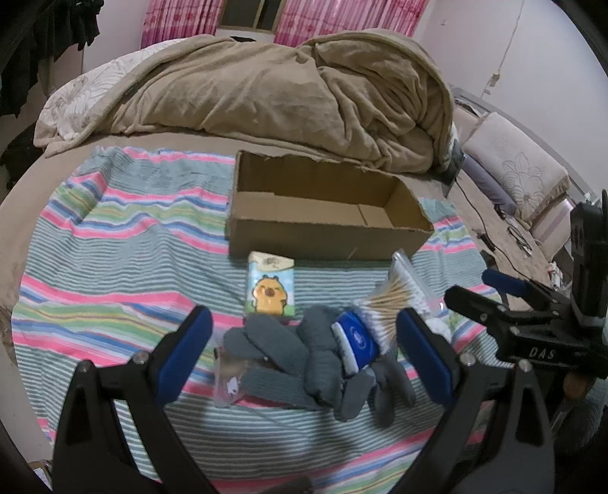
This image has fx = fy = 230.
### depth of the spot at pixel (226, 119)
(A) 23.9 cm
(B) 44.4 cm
(B) 44.4 cm

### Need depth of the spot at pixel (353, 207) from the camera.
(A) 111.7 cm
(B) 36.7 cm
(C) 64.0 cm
(B) 36.7 cm

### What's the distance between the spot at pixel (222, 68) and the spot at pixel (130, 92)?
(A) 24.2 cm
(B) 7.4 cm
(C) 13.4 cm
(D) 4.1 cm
(A) 24.2 cm

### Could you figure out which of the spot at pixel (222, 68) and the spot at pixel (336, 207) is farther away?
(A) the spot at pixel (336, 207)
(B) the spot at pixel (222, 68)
(B) the spot at pixel (222, 68)

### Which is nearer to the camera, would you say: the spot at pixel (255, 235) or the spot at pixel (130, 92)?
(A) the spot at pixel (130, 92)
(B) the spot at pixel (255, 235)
(B) the spot at pixel (255, 235)

